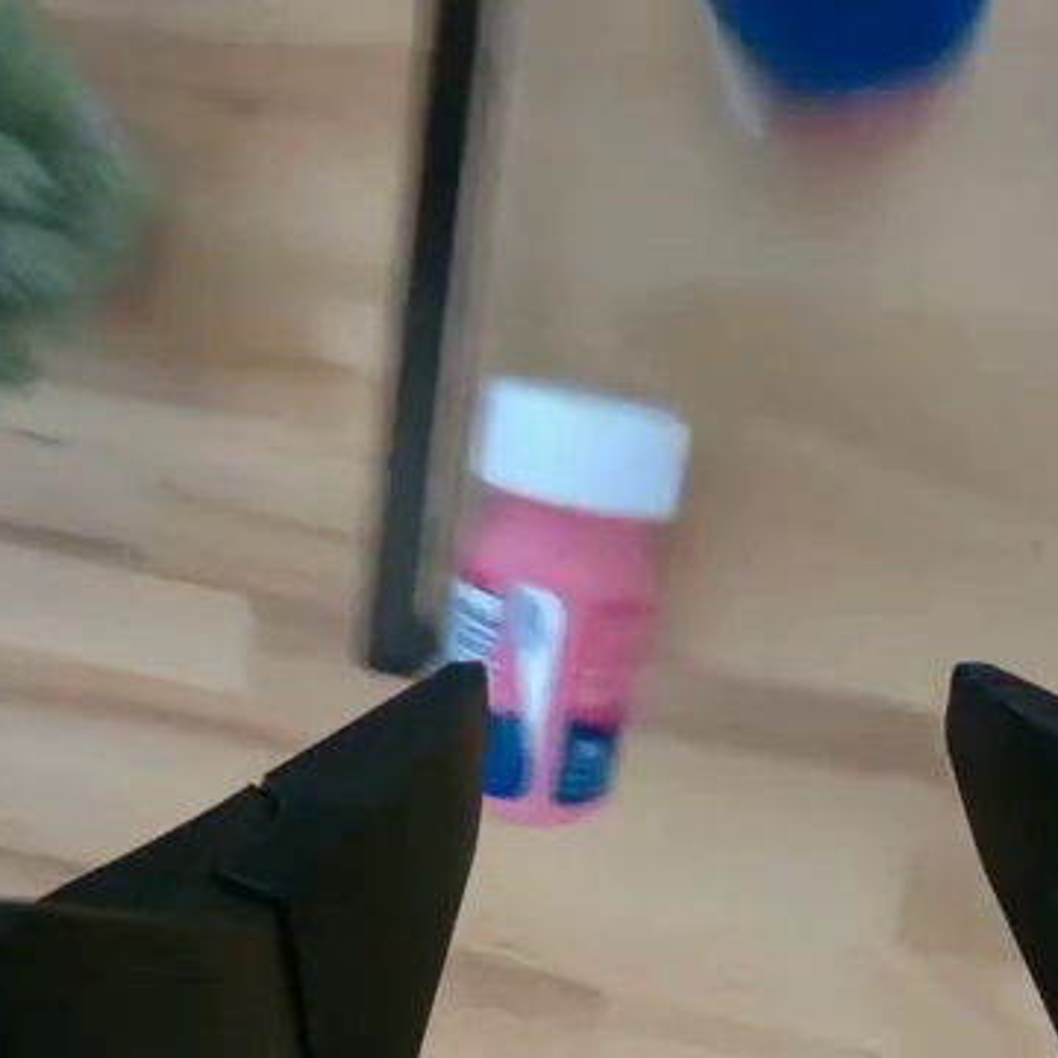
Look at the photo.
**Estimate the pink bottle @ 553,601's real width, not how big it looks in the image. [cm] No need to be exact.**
4

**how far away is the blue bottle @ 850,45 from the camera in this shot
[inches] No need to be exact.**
5

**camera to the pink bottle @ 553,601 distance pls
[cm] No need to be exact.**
17

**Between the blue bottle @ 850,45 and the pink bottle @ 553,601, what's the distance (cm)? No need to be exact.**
10

